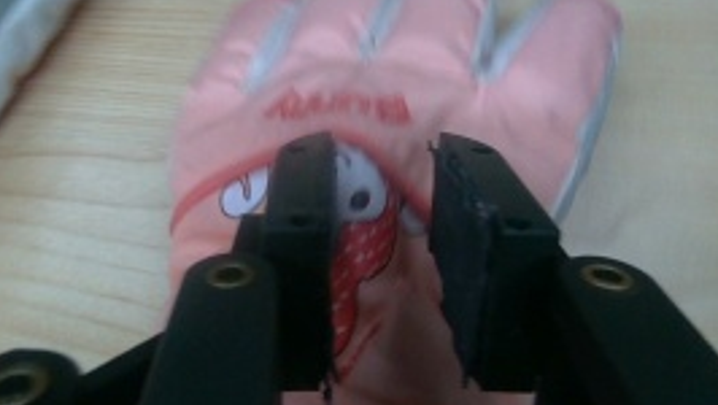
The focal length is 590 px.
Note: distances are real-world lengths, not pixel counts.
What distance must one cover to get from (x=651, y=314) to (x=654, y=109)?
134 millimetres

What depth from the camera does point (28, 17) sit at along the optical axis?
6.62 inches

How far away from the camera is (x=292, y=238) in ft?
0.255

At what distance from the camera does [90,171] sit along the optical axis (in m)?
0.170

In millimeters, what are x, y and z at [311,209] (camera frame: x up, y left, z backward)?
(-1, 7, -83)

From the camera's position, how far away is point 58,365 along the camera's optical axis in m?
0.060

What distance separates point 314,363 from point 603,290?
0.039m

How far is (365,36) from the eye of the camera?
156 millimetres

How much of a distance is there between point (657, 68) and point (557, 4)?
0.052 meters

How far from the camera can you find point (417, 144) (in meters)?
0.129

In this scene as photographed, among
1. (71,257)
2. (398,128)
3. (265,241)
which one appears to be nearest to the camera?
(265,241)

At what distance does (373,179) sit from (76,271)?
9.2 centimetres

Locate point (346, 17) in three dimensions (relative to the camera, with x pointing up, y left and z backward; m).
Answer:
(0.051, 0.003, -0.158)

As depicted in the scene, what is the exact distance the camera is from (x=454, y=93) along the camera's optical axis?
13.8 cm

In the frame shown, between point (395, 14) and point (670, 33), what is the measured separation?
9.7 centimetres

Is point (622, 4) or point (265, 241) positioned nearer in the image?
point (265, 241)

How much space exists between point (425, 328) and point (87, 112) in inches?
5.09

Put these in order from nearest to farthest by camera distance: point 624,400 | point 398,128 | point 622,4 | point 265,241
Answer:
1. point 624,400
2. point 265,241
3. point 398,128
4. point 622,4

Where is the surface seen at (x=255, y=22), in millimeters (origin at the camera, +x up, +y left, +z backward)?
(53, 30, -167)

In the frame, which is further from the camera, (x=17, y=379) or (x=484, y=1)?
(x=484, y=1)

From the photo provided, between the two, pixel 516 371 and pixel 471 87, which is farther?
pixel 471 87

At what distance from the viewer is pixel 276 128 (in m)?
0.134

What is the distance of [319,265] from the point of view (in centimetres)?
7.9
